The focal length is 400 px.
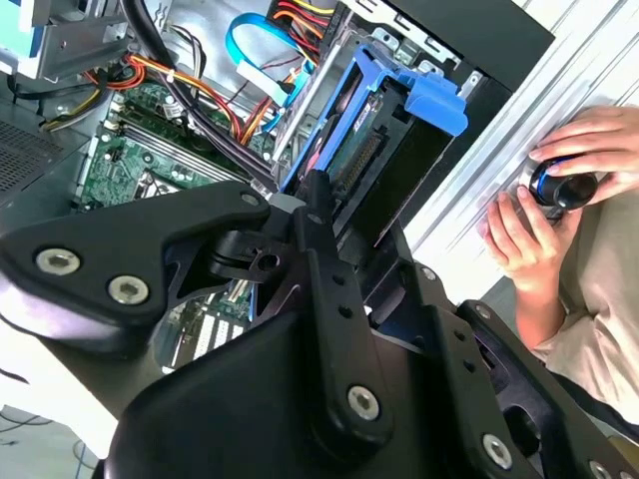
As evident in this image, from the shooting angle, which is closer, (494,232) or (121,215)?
(121,215)

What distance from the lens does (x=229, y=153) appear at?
34.4 centimetres

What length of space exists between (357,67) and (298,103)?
0.438ft

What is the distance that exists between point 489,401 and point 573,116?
1.477 ft

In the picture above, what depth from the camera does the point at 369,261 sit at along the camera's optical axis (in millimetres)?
142

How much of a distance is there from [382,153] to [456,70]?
0.461 feet

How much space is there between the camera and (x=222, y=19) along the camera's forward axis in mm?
357

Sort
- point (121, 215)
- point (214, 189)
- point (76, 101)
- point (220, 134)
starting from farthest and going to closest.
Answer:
point (76, 101), point (220, 134), point (214, 189), point (121, 215)

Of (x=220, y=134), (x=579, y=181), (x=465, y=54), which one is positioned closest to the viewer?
(x=465, y=54)

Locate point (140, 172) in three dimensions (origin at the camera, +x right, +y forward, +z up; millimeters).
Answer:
(-188, 416, 69)

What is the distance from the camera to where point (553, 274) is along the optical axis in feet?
1.625

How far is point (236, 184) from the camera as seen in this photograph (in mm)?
112

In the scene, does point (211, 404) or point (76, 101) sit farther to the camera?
point (76, 101)

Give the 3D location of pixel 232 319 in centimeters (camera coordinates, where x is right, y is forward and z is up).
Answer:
(-11.6, 52.8, -11.1)

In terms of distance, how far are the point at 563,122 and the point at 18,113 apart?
1.838 feet

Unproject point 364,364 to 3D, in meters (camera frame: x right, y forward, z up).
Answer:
(0.009, 0.073, -0.024)

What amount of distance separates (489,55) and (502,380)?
0.193m

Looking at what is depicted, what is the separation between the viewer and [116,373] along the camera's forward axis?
65 mm

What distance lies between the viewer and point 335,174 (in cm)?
14.4

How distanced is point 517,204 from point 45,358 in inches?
19.40

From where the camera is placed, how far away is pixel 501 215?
18.12 inches

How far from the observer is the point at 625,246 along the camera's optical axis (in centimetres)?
50.8

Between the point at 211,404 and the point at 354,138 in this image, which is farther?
the point at 354,138
